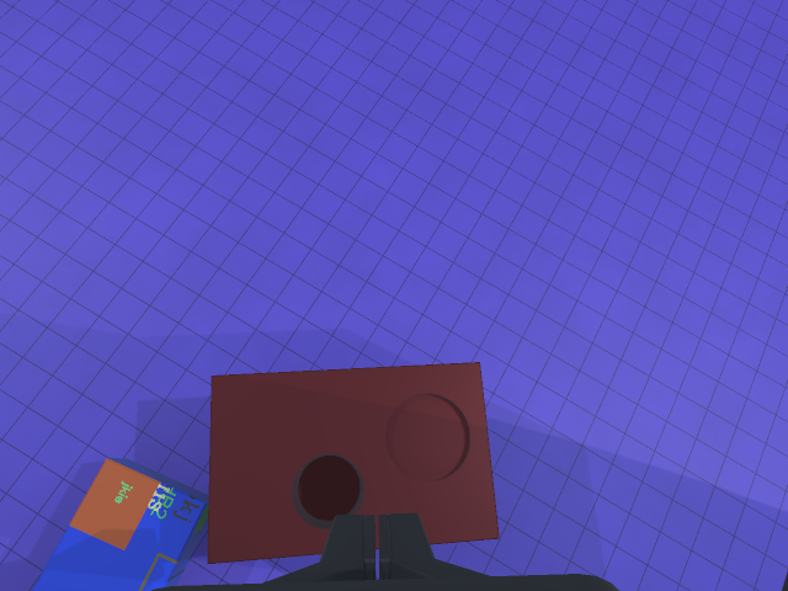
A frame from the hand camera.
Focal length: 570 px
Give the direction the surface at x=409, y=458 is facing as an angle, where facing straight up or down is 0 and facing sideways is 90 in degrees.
0
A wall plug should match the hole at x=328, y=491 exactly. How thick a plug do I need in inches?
1
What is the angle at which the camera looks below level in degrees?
72
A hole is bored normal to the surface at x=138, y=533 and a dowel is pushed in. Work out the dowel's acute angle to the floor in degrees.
90
